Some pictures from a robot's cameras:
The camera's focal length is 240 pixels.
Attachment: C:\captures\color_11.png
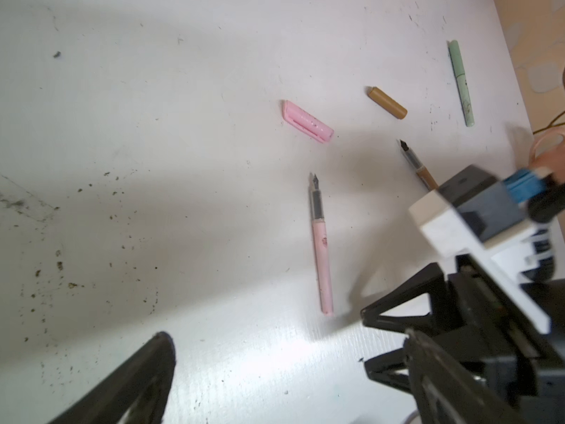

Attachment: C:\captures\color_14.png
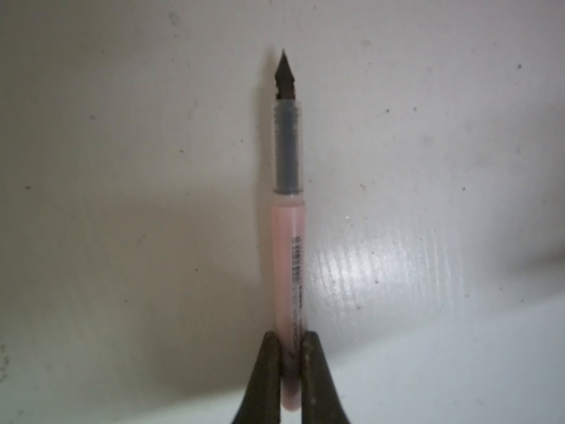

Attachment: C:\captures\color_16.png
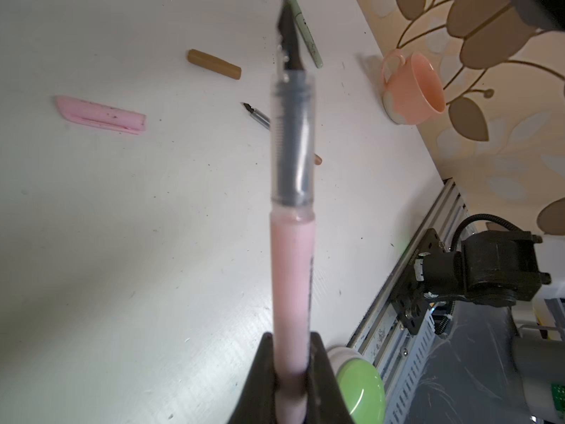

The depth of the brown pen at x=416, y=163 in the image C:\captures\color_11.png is 0.295 metres.
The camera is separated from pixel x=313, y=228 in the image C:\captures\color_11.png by 0.228 metres.
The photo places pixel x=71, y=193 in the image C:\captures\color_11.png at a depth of 0.161 metres.
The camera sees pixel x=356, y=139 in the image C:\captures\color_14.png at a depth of 0.085 metres.
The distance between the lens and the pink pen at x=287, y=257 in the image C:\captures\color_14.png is 0.087 metres.
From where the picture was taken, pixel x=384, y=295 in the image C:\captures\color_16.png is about 0.343 metres away.
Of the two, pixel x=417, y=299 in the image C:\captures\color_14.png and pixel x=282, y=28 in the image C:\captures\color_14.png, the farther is pixel x=417, y=299 in the image C:\captures\color_14.png.
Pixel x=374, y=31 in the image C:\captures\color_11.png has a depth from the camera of 0.315 metres.
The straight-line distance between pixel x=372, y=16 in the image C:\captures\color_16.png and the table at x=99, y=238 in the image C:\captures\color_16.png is 0.692 metres.
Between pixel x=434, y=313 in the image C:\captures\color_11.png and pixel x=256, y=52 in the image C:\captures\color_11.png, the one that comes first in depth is pixel x=434, y=313 in the image C:\captures\color_11.png.
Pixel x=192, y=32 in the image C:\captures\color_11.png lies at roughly 0.213 metres from the camera.
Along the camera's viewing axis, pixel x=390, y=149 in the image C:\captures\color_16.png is 0.446 metres out.
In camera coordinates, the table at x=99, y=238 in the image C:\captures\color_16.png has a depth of 0.185 metres.
